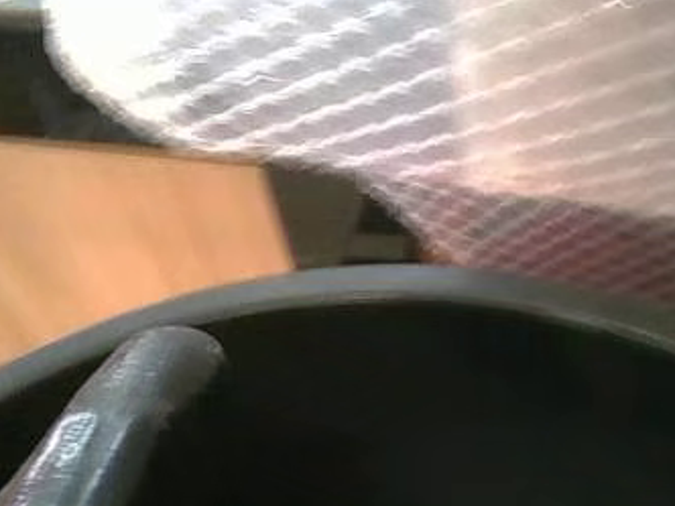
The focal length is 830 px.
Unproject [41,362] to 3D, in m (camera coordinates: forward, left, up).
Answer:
(0.198, 0.069, -0.026)

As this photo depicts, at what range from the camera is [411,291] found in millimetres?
184

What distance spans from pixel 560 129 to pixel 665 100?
0.023 meters

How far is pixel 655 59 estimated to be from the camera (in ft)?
0.514

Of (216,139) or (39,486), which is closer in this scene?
(39,486)

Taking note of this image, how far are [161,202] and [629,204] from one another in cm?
45.5

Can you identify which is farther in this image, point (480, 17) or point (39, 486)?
point (480, 17)

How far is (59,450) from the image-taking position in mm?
69

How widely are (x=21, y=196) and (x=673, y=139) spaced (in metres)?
0.578

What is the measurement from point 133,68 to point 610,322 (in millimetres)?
130

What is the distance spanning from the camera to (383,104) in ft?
0.622

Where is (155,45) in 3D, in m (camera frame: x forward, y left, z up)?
(0.202, 0.043, 0.049)

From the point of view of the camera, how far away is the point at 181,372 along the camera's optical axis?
0.084 m

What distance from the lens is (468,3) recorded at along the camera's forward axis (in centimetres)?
16.4

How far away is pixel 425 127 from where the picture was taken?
0.189m

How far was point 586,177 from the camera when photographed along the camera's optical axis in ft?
0.608

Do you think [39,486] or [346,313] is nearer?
[39,486]

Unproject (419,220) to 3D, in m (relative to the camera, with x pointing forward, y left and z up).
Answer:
(0.223, -0.022, 0.009)

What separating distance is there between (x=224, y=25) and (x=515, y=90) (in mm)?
67

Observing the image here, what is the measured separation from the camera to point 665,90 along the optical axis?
16.1cm

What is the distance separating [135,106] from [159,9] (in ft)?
0.104
